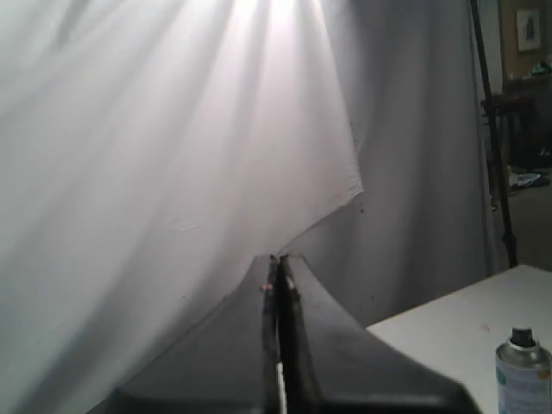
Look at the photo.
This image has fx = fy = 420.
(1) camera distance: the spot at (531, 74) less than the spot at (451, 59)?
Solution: no
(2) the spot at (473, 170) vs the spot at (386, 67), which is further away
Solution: the spot at (473, 170)
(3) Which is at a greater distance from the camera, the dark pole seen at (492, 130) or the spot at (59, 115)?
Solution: the dark pole seen at (492, 130)
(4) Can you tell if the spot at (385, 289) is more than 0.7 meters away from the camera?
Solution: yes
